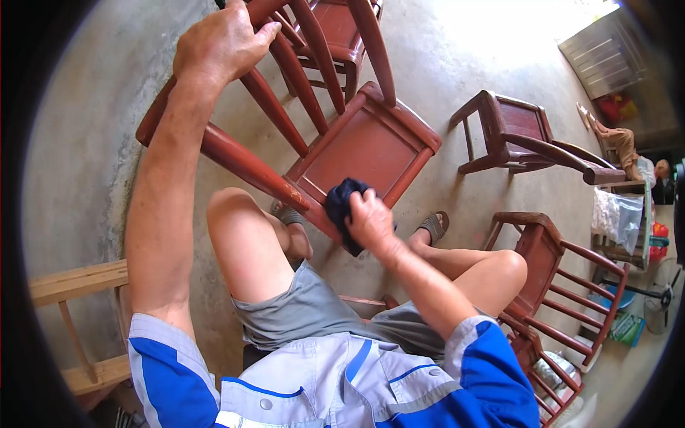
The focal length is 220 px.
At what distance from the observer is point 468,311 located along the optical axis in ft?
1.03

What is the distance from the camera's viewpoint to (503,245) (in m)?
0.88

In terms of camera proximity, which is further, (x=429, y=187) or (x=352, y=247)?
(x=429, y=187)

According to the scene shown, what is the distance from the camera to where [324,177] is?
498mm

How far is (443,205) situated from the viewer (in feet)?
2.77

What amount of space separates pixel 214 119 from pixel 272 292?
0.82 meters

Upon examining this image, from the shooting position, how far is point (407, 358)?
28.1cm

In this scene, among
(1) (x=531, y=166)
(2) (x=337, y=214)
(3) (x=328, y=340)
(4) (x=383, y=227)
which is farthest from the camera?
(1) (x=531, y=166)

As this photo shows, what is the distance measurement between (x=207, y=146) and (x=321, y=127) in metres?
0.28

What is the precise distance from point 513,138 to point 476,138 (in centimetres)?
38.1

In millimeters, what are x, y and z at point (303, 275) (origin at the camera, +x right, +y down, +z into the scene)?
(-117, 126, 451)

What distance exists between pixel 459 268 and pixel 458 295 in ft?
0.60

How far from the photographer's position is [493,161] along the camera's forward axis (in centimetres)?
61.2

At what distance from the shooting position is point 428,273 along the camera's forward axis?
0.37m

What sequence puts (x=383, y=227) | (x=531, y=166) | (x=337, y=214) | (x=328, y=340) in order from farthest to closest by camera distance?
1. (x=531, y=166)
2. (x=337, y=214)
3. (x=383, y=227)
4. (x=328, y=340)

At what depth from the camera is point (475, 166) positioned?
73.5 centimetres

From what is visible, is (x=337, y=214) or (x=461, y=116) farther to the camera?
(x=461, y=116)

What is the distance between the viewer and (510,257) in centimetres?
38.9

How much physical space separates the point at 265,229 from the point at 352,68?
0.51 metres

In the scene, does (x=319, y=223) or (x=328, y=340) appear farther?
(x=319, y=223)

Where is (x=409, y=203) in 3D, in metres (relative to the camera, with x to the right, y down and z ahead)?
(0.200, -0.054, 0.835)

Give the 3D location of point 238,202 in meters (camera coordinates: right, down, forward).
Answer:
(-0.198, -0.024, 0.327)

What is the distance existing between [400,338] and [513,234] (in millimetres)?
862
